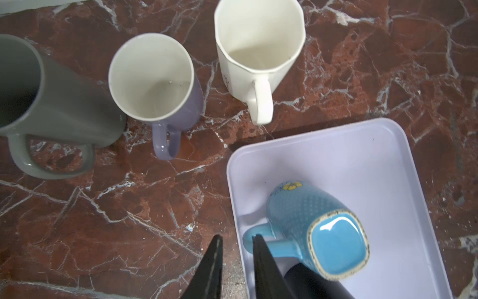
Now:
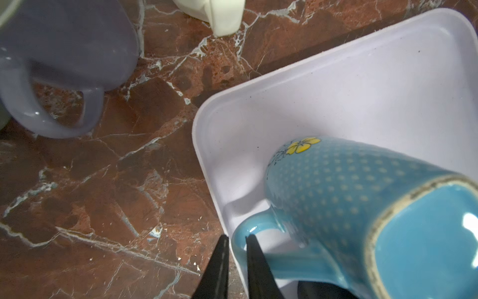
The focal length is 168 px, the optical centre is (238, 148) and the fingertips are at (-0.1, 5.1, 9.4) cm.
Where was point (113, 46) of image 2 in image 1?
[191, 108]
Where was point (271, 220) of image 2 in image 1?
[268, 230]
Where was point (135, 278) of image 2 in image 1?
[170, 258]
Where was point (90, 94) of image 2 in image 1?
[174, 135]
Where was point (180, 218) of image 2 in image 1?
[207, 220]
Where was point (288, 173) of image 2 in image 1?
[281, 201]
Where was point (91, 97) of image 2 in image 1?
[174, 137]
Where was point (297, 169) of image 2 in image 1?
[286, 199]
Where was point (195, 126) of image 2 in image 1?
[229, 163]
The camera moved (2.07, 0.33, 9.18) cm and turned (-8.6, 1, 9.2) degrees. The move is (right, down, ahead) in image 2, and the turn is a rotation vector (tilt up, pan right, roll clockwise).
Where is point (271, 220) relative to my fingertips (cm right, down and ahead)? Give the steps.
Match in image 1: (268, 230)
Lens distortion: small, but non-square pixels can throw off triangulation
Estimated depth ≈ 12.9 cm
Right of the camera ≈ 2.6 cm
Down from the camera ≈ 5.2 cm
From the fingertips = (right, down, depth) - fingertips = (2.6, 5.2, 12.9) - (-0.1, 5.1, 9.4) = (2.7, 0.1, 3.5) cm
Would the fingertips close on that exact spot? no
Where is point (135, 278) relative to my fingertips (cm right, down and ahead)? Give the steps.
Match in image 1: (170, 258)
Lens distortion: small
With the camera's turn undone = (170, 258) rotated by (8.6, -1, -9.2) degrees = (188, 234)
Disparity in x = 188 - 135 = 53 px
Pixels from centre = 188 - 238 = -50 px
Depth = (focal length * move right - pixels from centre * move ahead) / disparity = (168 * 2.07 - (-50) * 9.18) / 53 = (347.76 - (-459)) / 53 = 806.76 / 53 = 15.2 cm
Right of the camera ≈ -9.3 cm
Down from the camera ≈ 11.0 cm
From the fingertips = (right, down, depth) - fingertips = (-9.3, 11.0, 15.2) - (-0.1, 5.1, 9.4) = (-9.2, 5.9, 5.8) cm
Would the fingertips close on that exact spot? no
